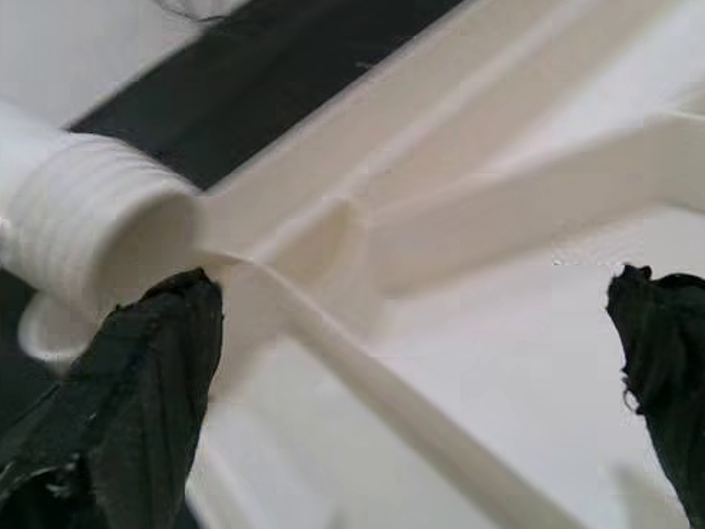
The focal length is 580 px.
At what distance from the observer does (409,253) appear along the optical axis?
0.206 m

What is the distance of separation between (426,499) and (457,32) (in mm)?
225

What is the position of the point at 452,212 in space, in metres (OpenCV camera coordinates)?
(0.037, -0.019, 0.210)

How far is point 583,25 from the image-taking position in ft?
0.882

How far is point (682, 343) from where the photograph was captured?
7.9cm

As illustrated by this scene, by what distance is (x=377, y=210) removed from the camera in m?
0.226

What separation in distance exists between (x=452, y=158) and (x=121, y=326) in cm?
17.7

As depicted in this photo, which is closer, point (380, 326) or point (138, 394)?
point (138, 394)

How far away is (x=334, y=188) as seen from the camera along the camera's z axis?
0.237 meters

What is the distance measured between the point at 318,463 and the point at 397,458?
2.3cm

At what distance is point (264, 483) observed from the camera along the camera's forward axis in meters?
0.162

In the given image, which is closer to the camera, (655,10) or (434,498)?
(434,498)

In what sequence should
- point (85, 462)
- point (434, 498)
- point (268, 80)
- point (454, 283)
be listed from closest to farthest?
point (85, 462)
point (434, 498)
point (454, 283)
point (268, 80)

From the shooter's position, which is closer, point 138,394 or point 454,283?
point 138,394

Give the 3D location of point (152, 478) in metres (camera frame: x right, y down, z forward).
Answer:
(-0.025, 0.027, 0.075)

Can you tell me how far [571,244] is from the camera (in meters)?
0.192

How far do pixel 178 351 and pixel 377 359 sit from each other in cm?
9.2

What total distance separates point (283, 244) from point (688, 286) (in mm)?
155

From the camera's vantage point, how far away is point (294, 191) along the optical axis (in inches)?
9.16

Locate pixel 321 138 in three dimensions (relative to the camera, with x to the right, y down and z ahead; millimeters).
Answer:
(-13, -54, 245)

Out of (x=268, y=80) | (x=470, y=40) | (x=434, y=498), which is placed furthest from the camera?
(x=268, y=80)

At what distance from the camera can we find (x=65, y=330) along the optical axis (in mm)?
196

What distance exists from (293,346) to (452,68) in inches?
6.15
